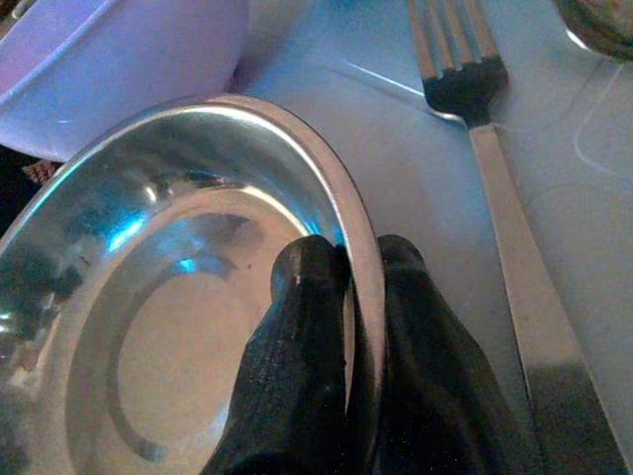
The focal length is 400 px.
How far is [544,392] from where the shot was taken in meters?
0.079

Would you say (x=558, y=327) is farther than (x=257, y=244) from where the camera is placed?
No

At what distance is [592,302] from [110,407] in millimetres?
148

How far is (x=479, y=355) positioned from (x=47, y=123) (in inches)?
6.94

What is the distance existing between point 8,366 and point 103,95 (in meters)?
0.109

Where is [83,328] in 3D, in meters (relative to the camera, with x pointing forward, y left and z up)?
(0.152, 0.090, -0.037)

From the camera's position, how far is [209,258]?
14.2 centimetres

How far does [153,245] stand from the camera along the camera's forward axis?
0.514ft

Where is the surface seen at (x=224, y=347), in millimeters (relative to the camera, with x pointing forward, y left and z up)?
(122, 29, -35)

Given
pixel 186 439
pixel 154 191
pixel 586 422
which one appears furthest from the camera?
pixel 154 191

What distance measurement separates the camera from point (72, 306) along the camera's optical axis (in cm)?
15.6

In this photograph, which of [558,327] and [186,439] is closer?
[558,327]

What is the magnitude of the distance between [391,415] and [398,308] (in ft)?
0.055

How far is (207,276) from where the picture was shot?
0.456 ft

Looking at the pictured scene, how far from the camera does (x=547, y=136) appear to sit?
11.4 cm

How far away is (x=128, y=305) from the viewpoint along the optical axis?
0.499ft

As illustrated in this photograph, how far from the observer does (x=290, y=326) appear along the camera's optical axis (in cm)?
6.4
